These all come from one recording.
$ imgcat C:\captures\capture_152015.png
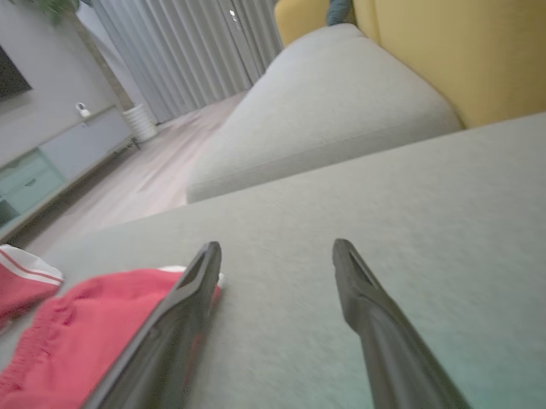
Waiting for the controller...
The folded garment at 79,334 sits 0.17 m from the camera.
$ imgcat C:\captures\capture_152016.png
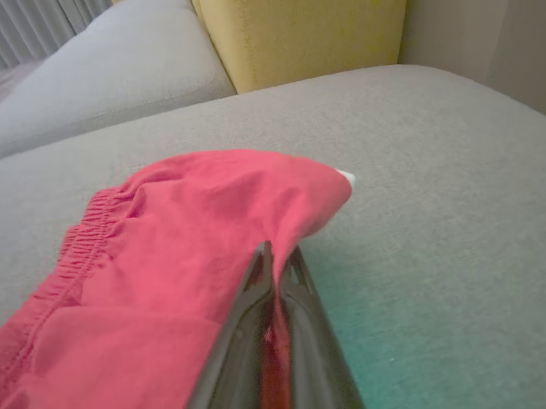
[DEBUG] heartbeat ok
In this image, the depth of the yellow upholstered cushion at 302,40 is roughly 0.47 m.
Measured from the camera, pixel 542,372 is 0.12 m away.
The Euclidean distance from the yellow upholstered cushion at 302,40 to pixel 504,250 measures 0.43 m.
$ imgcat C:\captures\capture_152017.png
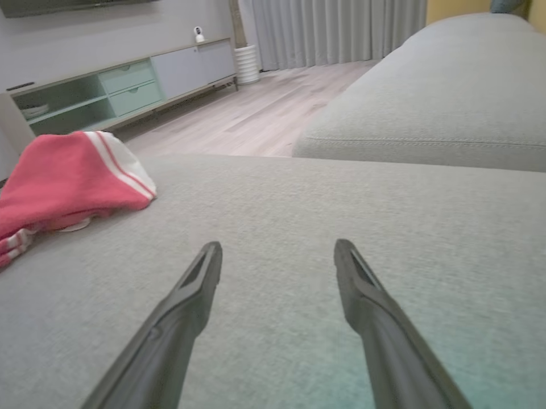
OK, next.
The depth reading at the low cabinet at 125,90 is 2.09 m.
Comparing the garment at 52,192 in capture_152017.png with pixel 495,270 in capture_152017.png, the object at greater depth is the garment at 52,192 in capture_152017.png.
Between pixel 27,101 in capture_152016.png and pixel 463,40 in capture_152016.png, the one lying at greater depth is pixel 27,101 in capture_152016.png.
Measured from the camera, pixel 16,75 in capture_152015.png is 2.28 m away.
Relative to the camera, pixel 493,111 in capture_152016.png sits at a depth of 0.28 m.
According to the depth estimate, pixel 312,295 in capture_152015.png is 0.18 m from the camera.
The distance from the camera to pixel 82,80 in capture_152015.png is 2.90 m.
